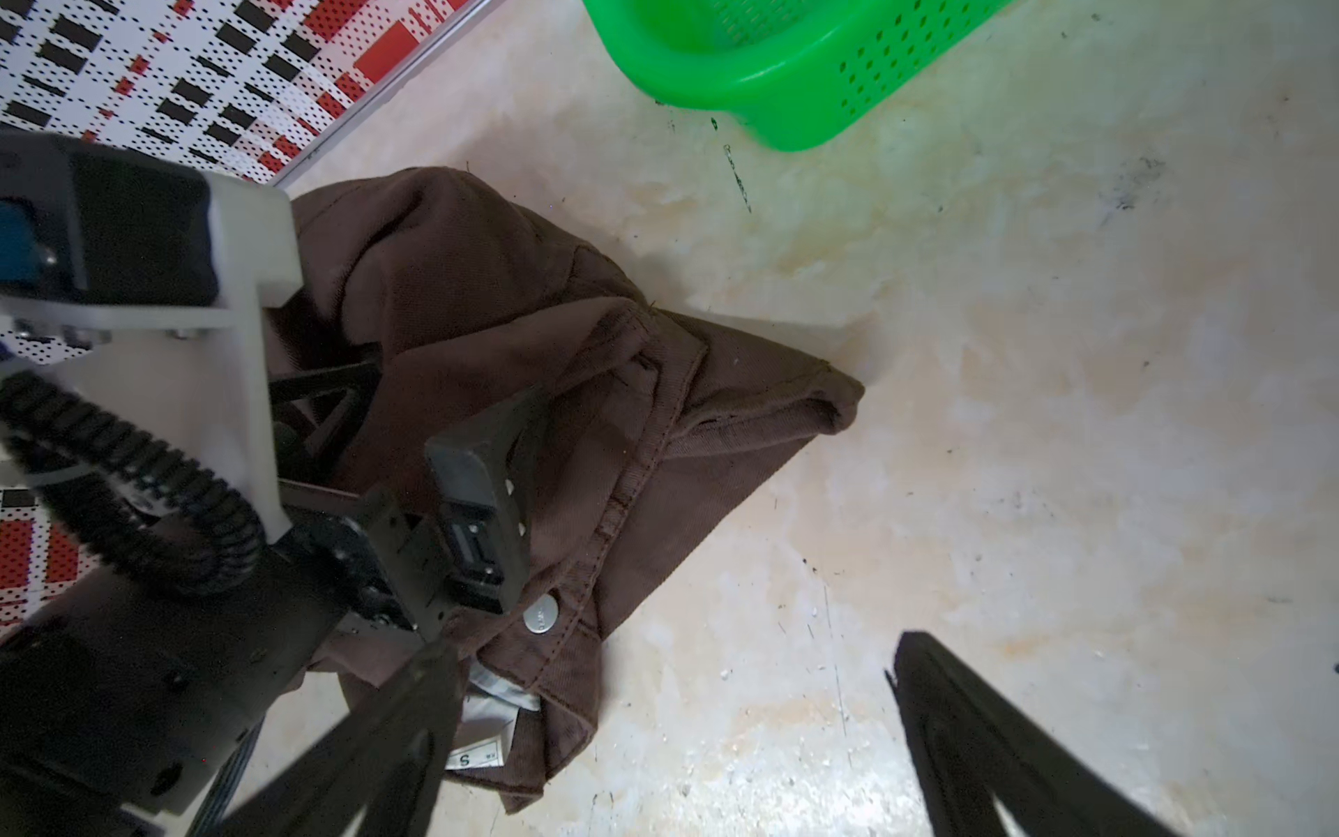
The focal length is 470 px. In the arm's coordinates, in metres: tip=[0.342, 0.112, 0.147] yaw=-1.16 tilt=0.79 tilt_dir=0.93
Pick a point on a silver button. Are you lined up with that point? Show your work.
Silver button: at (542, 618)
Going straight down, the gripper lands at: (807, 590)
Offset right in the image ≈ -0.121 m
Offset up in the image ≈ -0.016 m
Image right, in the arm's axes = (cos(yaw), sin(yaw)) = (cos(-1.16), sin(-1.16)) = (0.399, -0.917)
Image up, in the arm's axes = (-sin(yaw), cos(yaw)) = (0.917, 0.399)
Move = offset right × image right + offset up × image up = -0.121 × (0.399, -0.917) + (-0.016) × (0.917, 0.399) = (-0.063, 0.105) m
Target = tip + move = (0.342, 0.112) + (-0.063, 0.105) = (0.279, 0.217) m
Length of the move = √((-0.063)² + 0.105²) = 0.122 m
Lined up (within 0.02 m)? 0.122 ≥ 0.02, so no
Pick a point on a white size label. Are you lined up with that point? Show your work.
White size label: at (475, 757)
Going straight down, the gripper lands at: (807, 590)
Offset right in the image ≈ -0.157 m
Offset up in the image ≈ -0.080 m
Image right, in the arm's axes = (cos(yaw), sin(yaw)) = (cos(-1.16), sin(-1.16)) = (0.399, -0.917)
Image up, in the arm's axes = (-sin(yaw), cos(yaw)) = (0.917, 0.399)
Move = offset right × image right + offset up × image up = -0.157 × (0.399, -0.917) + (-0.080) × (0.917, 0.399) = (-0.136, 0.112) m
Target = tip + move = (0.342, 0.112) + (-0.136, 0.112) = (0.206, 0.224) m
Length of the move = √((-0.136)² + 0.112²) = 0.176 m
Lined up (within 0.02 m)? 0.176 ≥ 0.02, so no
